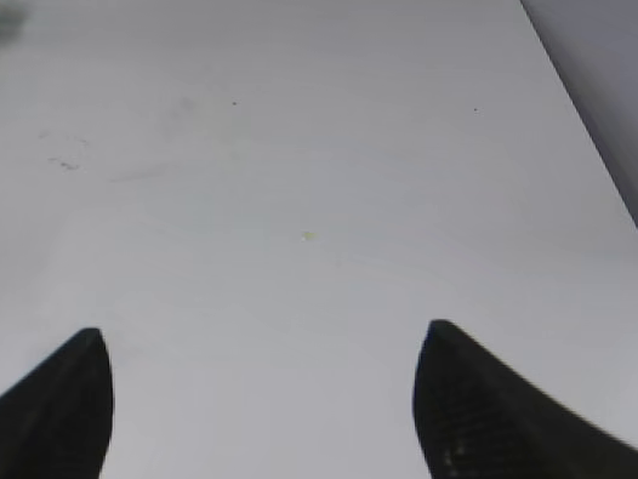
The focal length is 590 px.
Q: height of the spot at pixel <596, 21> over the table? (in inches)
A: Its height is 1.2 inches.
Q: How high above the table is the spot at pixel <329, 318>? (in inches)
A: It's 0.0 inches up.
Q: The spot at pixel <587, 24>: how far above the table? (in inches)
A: Its height is 0.9 inches.
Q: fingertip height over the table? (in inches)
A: I'd estimate 7.9 inches.
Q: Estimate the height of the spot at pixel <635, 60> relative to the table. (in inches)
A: It's 1.3 inches up.
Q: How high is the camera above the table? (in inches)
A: The camera is at 12.3 inches.
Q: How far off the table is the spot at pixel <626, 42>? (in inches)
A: Its height is 1.5 inches.
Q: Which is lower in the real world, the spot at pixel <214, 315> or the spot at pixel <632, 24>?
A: The spot at pixel <214, 315> is lower.
